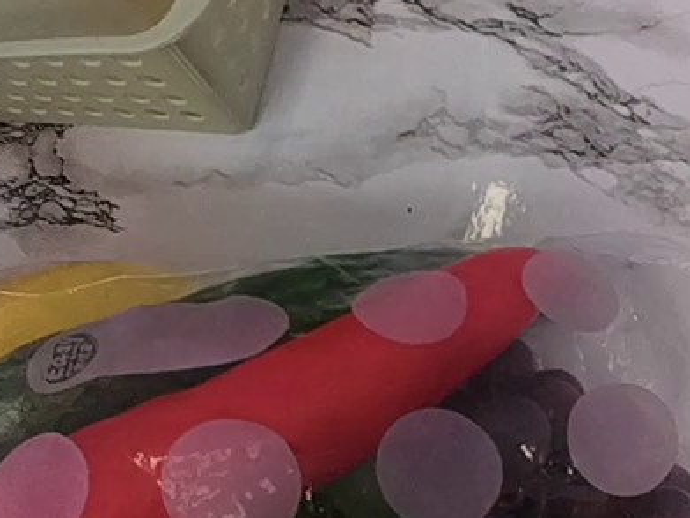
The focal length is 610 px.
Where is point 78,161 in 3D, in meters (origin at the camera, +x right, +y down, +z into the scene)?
(-0.113, -0.041, 0.239)

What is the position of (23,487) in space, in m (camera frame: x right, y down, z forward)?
(-0.065, 0.045, 0.104)

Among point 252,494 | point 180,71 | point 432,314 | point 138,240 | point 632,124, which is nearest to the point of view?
point 252,494

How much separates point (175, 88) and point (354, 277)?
90mm

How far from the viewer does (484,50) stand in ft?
0.706

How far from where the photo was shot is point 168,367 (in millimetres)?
126

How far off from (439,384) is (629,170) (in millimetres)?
129

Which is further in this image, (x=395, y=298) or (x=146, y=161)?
(x=146, y=161)

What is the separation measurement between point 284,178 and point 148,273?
0.204ft

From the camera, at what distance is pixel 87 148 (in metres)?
0.239

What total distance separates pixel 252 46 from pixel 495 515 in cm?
17.3

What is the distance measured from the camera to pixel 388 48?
222mm

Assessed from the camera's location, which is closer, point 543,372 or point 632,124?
point 543,372

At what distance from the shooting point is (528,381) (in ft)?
0.378

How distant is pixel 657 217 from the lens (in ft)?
0.629

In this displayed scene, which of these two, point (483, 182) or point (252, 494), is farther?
point (483, 182)

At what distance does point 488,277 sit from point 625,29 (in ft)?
0.471

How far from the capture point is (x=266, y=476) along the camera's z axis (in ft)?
0.342

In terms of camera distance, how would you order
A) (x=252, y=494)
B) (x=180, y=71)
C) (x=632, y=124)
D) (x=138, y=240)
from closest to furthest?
(x=252, y=494) → (x=180, y=71) → (x=632, y=124) → (x=138, y=240)

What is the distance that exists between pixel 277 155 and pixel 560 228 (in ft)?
0.344

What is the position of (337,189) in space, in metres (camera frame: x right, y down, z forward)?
(-0.003, -0.025, 0.215)

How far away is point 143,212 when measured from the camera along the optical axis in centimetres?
22.8

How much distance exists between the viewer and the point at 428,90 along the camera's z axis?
0.216 metres
